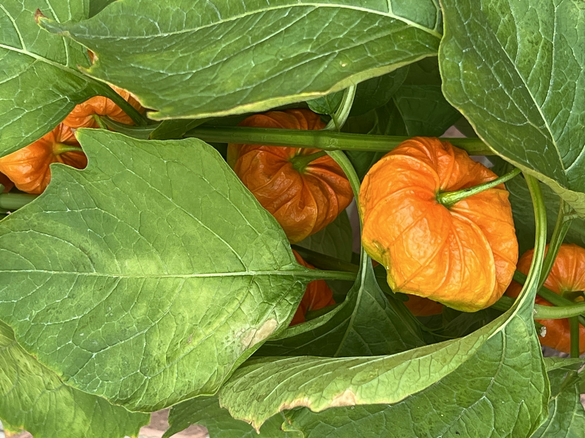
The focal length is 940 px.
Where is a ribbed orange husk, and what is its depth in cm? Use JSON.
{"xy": [438, 231], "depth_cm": 26.1}
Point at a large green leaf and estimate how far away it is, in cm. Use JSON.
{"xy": [138, 271], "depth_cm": 26.2}
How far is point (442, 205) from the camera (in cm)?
26.7
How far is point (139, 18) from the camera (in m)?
0.237
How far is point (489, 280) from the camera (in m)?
0.263
